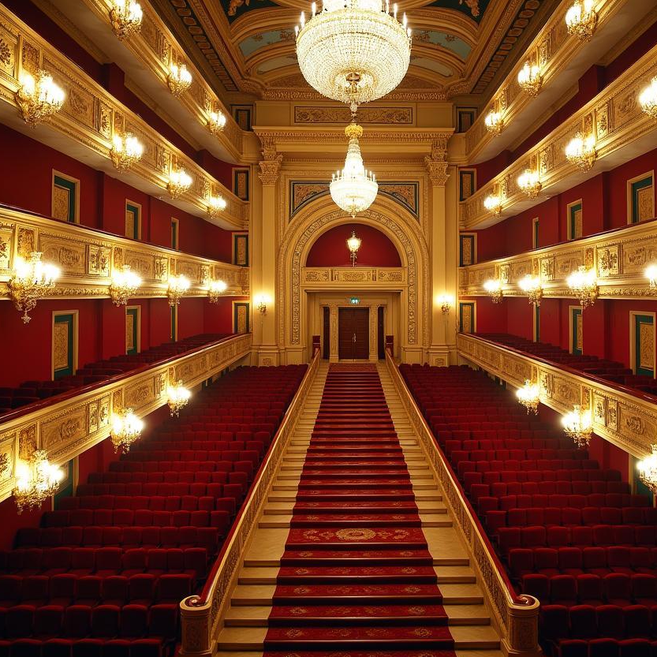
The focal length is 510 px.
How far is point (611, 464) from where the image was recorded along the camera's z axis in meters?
9.78

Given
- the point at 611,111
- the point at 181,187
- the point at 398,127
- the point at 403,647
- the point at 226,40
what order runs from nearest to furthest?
the point at 403,647, the point at 611,111, the point at 181,187, the point at 226,40, the point at 398,127

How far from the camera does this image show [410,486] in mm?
10007

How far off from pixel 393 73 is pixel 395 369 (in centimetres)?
1074

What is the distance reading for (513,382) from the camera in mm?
11673

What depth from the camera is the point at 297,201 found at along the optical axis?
19.0 metres

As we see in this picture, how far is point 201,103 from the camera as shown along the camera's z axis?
13.9 metres

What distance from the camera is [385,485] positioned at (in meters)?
10.1

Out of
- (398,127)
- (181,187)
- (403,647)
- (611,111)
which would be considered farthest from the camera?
(398,127)

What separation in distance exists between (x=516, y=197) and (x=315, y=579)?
10259mm

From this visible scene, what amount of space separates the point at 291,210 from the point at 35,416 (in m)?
13.9

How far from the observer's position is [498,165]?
703 inches

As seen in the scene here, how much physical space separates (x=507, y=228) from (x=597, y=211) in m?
7.48

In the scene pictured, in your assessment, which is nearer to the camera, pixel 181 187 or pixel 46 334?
pixel 46 334

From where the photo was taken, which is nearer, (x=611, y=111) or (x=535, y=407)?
(x=611, y=111)

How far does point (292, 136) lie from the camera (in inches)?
712

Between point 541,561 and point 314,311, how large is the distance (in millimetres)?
14878

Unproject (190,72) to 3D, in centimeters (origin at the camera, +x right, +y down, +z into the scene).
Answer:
(-346, -646, 1266)

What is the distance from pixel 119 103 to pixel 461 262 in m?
13.1

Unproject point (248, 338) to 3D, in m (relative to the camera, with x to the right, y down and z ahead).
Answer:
(-2.84, 0.34, 18.55)

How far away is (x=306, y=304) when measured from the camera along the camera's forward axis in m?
19.5

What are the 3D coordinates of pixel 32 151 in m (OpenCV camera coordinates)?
(-4.75, -2.86, 8.34)
